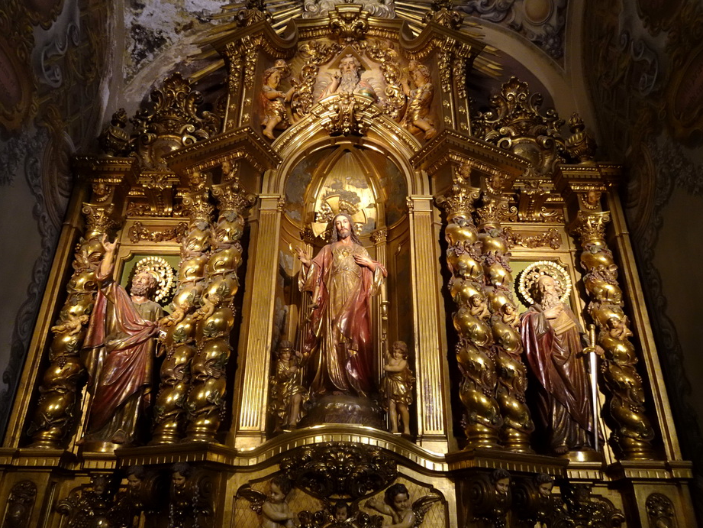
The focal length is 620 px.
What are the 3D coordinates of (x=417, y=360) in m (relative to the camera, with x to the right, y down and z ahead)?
(0.73, 1.06, 6.83)

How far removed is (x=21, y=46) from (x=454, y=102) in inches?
218

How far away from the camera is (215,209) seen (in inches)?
309

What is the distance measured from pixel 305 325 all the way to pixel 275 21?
5.54 metres

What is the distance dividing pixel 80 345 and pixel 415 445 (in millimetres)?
3892

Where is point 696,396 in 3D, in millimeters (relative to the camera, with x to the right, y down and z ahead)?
(3515, 1346, 6377)

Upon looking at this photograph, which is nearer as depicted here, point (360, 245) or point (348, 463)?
point (348, 463)

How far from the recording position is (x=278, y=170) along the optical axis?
27.0 feet

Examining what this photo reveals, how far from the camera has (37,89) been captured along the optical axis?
7414 mm

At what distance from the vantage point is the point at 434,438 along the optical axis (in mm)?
6292

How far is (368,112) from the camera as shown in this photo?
28.7 ft

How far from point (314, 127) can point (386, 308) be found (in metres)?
2.82

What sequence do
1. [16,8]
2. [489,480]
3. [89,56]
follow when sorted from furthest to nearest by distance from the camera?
[89,56] → [16,8] → [489,480]

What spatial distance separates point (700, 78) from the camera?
6.62m

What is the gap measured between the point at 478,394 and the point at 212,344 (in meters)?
2.80

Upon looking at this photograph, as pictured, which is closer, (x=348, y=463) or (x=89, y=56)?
(x=348, y=463)

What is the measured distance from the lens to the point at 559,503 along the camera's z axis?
6.24 metres

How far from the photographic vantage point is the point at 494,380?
6.47 meters

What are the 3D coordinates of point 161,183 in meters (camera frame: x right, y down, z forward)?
(-2.56, -1.09, 8.26)

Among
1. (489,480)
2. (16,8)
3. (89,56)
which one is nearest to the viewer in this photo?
(489,480)

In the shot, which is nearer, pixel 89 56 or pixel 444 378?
pixel 444 378

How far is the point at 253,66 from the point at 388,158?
94.8 inches

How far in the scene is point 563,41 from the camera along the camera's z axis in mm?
9963
